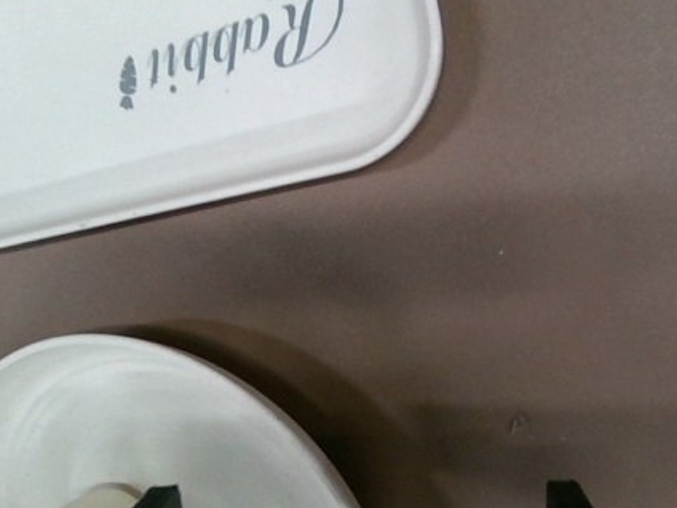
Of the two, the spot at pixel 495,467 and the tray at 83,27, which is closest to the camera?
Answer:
The spot at pixel 495,467
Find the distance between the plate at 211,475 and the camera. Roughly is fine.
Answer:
9 inches
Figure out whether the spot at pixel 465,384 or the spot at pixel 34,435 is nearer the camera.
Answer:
The spot at pixel 465,384
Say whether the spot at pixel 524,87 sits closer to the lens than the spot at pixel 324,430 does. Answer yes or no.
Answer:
Yes
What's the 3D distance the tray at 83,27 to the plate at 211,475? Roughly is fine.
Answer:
6 inches
